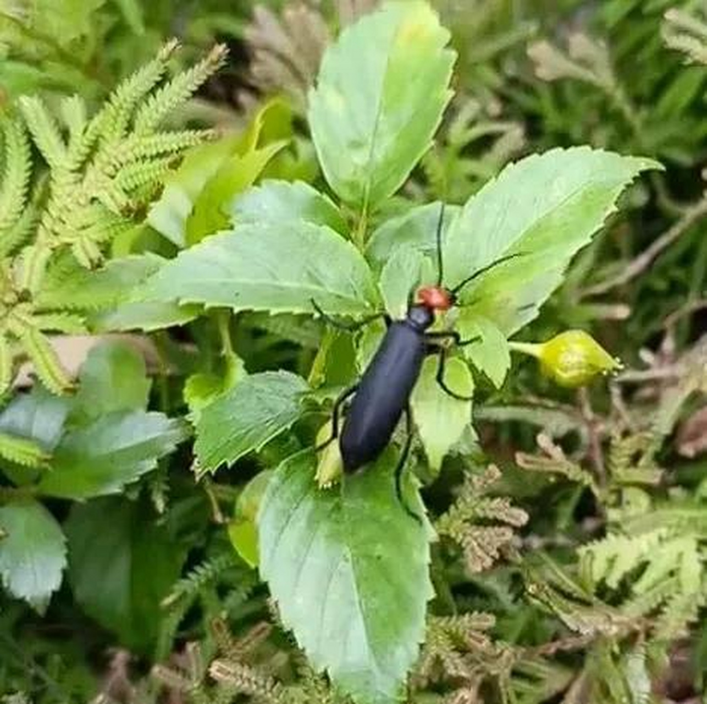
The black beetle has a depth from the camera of 9.5 inches.
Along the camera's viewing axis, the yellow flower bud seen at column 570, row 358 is 9.8 inches out.
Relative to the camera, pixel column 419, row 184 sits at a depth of 12.3 inches.
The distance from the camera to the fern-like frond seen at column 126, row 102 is 10.6 inches.
